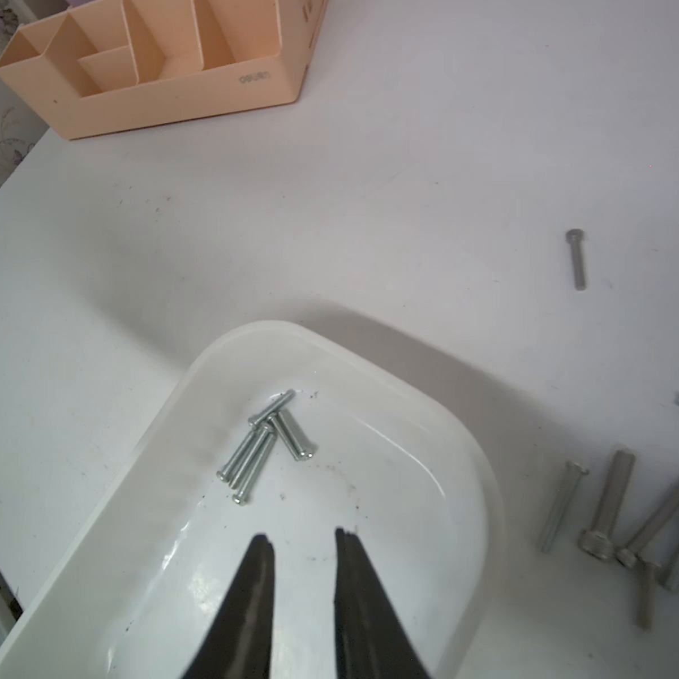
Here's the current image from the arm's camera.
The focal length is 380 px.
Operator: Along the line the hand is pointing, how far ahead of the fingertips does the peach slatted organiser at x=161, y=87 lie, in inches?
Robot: 15.0 inches.
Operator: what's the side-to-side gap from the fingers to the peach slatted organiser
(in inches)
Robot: Something like 5.3 inches left.
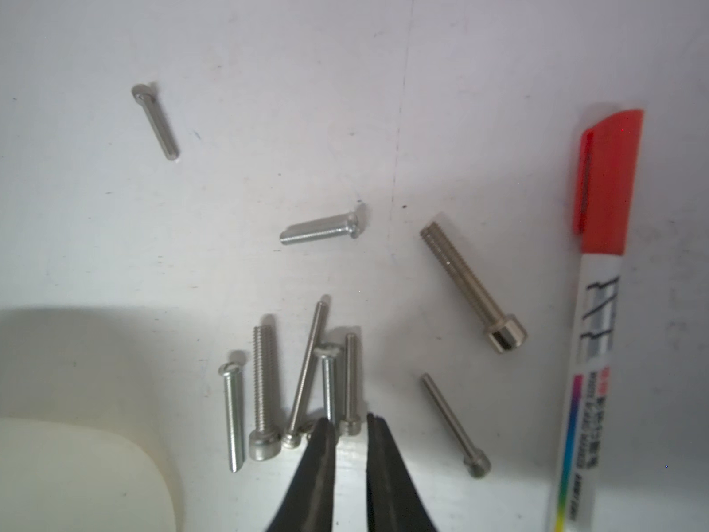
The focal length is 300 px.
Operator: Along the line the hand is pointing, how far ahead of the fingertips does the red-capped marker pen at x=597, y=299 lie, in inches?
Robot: 0.7 inches.
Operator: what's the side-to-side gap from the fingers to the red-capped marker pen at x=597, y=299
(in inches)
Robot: Something like 3.1 inches right.
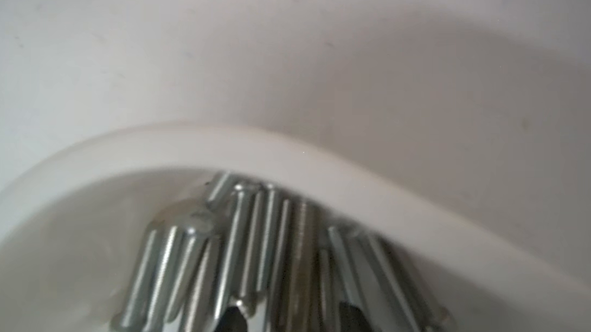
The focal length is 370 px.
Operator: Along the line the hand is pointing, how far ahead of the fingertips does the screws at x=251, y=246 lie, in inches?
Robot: 0.6 inches.
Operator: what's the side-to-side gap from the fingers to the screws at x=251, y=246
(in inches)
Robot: Something like 0.4 inches left.
